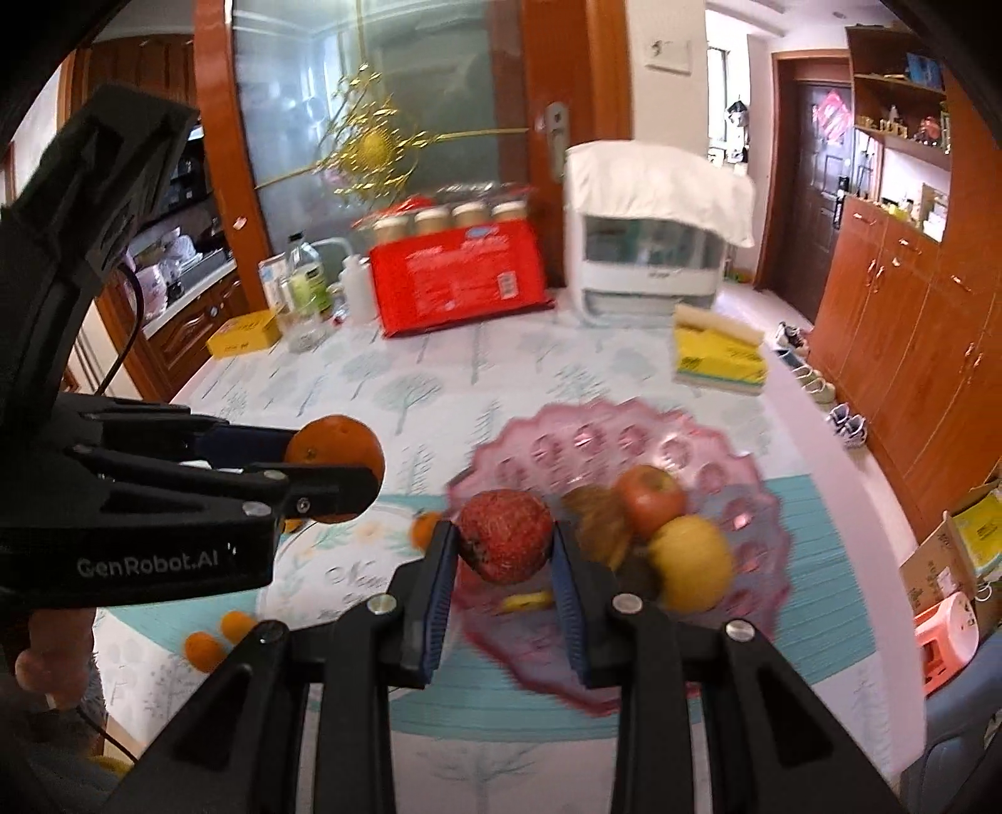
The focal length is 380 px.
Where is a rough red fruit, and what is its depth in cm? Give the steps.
Position in the image: (506, 526)
Endpoints: (498, 583), (507, 489)
Span in the image = sqrt((507 - 498)^2 + (583 - 489)^2) = 94 px
True span ≈ 2.8 cm
Depth = focal length * true span / span in the image = 380 * 2.8 / 94 = 11.3 cm
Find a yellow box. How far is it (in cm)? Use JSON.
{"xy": [252, 332], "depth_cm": 64.2}
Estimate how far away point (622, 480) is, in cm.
30.9
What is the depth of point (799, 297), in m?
2.208
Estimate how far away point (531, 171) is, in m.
0.597
